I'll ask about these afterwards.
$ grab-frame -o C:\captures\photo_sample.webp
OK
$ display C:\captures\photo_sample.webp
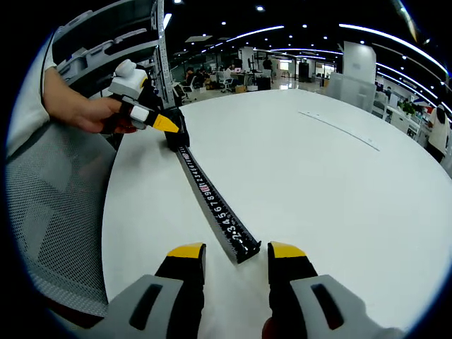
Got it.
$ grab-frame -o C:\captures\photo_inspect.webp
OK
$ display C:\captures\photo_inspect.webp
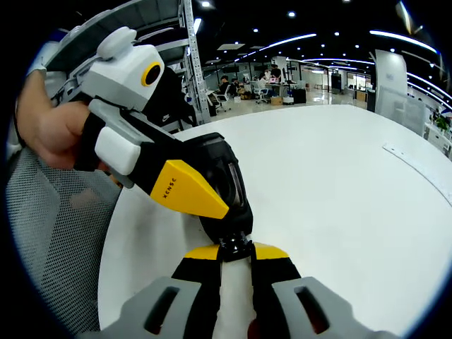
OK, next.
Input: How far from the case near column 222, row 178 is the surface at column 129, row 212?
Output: 17.4 centimetres
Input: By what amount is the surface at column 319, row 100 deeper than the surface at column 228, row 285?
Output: 356.9 centimetres
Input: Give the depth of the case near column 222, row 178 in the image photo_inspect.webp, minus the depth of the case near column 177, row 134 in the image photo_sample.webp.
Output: -16.6 centimetres
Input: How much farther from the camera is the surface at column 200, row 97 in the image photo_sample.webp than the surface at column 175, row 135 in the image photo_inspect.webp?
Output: 342.0 centimetres
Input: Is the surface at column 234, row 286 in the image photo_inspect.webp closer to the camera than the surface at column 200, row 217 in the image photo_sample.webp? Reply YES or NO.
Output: YES
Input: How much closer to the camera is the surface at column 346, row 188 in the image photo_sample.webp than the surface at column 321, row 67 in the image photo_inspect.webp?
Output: 391.3 centimetres
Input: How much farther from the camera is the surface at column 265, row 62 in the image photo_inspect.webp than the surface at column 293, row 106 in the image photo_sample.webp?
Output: 413.0 centimetres
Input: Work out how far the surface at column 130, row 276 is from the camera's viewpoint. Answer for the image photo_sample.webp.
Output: 10.7 centimetres
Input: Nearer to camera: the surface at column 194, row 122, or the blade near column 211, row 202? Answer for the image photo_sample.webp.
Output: The blade near column 211, row 202
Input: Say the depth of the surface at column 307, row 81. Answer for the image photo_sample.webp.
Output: 481.9 centimetres
